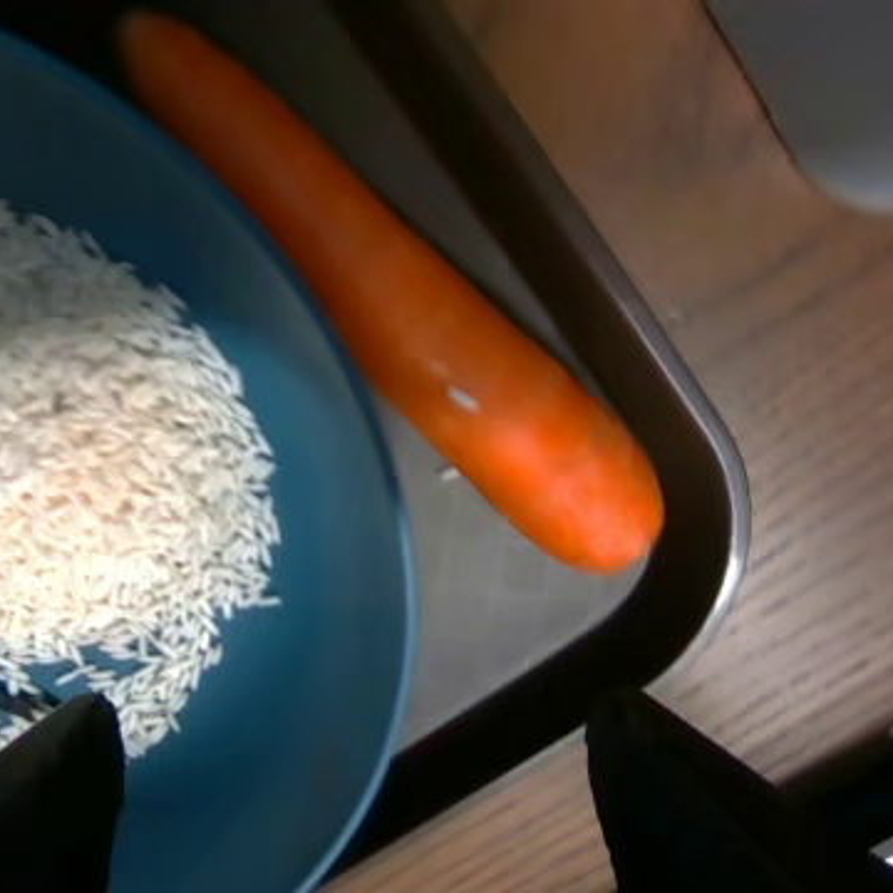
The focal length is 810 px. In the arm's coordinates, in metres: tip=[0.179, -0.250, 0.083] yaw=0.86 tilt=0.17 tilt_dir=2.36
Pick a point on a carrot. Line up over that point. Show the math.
Carrot: pixel (489, 398)
Going straight down, the gripper lands at: (348, 537)
Error right in the image: about 0.024 m
Error up in the image: about 0.027 m
Image right, in the arm's axes = (cos(yaw), sin(yaw)) = (cos(0.86), sin(0.86)) = (0.652, 0.758)
Image up, in the arm's axes = (-sin(yaw), cos(yaw)) = (-0.758, 0.652)
Move = error right * image right + error up * image up = 0.024 * (0.652, 0.758) + 0.027 * (-0.758, 0.652) = (-0.005, 0.036) m
Target = tip + move = (0.179, -0.250) + (-0.005, 0.036) = (0.174, -0.214) m
Distance to move = sqrt((-0.005)^2 + 0.036^2) = 0.036 m
Lined up before the move (within 0.02 m)? 0.036 >= 0.02, so no
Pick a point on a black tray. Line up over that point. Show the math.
Black tray: pixel (544, 633)
Going straight down, the gripper lands at: (348, 537)
Error right in the image: about 0.047 m
Error up in the image: about -0.038 m
Image right, in the arm's axes = (cos(yaw), sin(yaw)) = (cos(0.86), sin(0.86)) = (0.652, 0.758)
Image up, in the arm's axes = (-sin(yaw), cos(yaw)) = (-0.758, 0.652)
Move = error right * image right + error up * image up = 0.047 * (0.652, 0.758) + (-0.038) * (-0.758, 0.652) = (0.059, 0.011) m
Target = tip + move = (0.179, -0.250) + (0.059, 0.011) = (0.238, -0.239) m
Distance to move = sqrt(0.059^2 + 0.011^2) = 0.060 m
Lined up before the move (within 0.02 m)? 0.060 >= 0.02, so no
